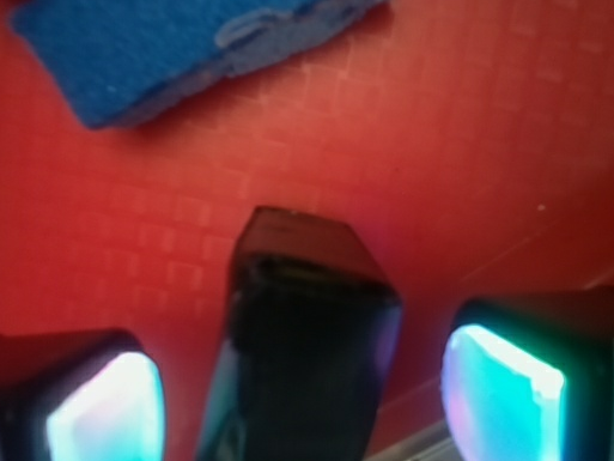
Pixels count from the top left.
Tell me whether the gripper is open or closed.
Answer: The gripper is open, with its two fingertips apart.
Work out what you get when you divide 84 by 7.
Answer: It's 12.
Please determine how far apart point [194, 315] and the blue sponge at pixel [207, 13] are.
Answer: ~6.7 cm
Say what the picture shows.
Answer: A blurry close-up of a dark, blocky object between two glowing gripper fingertips, over a red textured surface with a blue spongy piece nearby.
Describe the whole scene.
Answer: A red, textured surface fills most of the view, with a blue, sponge-like piece near the top left. A dark, blocky object with a flat-topped end sits at the bottom center, between two dark gripper fingertips that have bright cyan and white glowing patches. The image is blurry.
